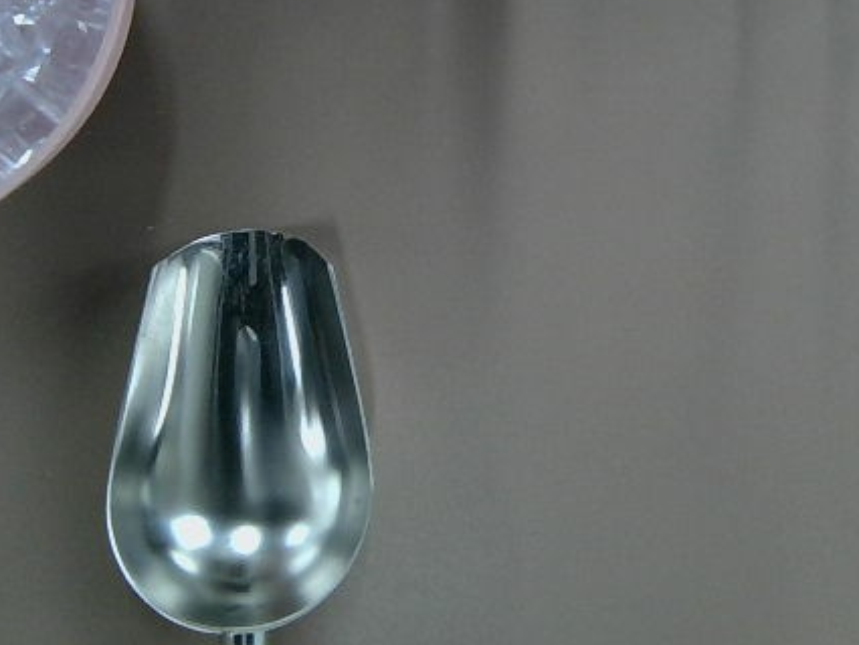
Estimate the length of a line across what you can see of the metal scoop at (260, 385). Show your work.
Actual size ≈ 14.6 cm
Opposite edges: (211, 631), (290, 238)
Size in the image = √((290 − 211)² + (631 − 238)²) = 401 px
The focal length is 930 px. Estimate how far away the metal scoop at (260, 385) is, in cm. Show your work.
Depth = focal length × actual size / size in the image = 930 × 14.6 / 401 = 33.9 cm
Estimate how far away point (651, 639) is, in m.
0.404
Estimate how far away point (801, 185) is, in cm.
40.6
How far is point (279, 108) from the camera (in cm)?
38.3
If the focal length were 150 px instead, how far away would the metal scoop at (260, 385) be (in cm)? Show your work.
Depth = focal length × actual size / size in the image = 150 × 14.6 / 401 = 5.5 cm
